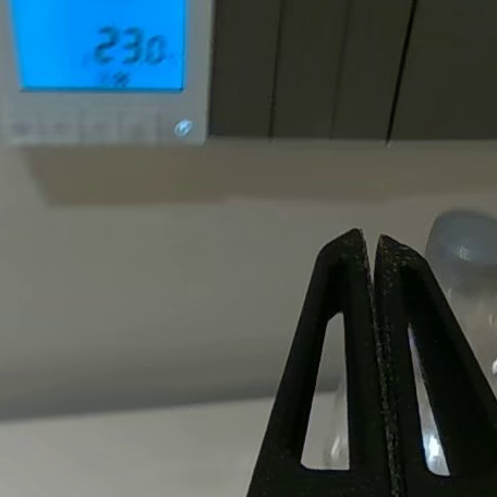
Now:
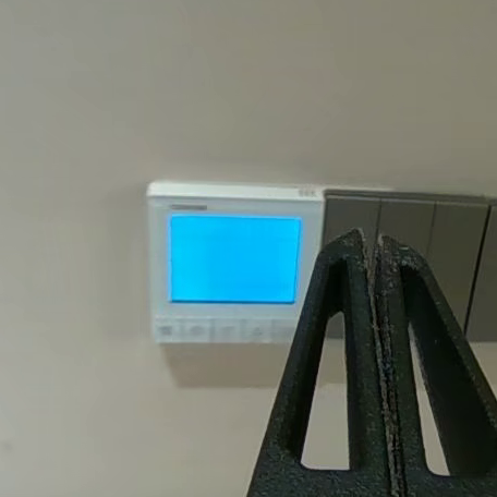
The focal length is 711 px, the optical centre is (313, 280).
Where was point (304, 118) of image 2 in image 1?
out of view
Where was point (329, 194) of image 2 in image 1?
out of view
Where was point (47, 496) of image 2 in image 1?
out of view
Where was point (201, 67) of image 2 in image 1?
out of view
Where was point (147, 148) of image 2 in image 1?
out of view
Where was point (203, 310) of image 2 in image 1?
[66, 99]
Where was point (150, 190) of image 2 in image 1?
out of view
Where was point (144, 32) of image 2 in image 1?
out of view
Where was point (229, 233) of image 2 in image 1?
out of view
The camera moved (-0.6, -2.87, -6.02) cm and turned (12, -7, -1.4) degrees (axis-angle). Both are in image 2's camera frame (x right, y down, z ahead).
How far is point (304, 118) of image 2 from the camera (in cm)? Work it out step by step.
Same point in image 1: out of view, so can't triangulate
Estimated depth: about 34.3 cm
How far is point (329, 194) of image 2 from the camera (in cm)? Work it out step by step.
Same point in image 1: out of view, so can't triangulate
Estimated depth: about 35.6 cm
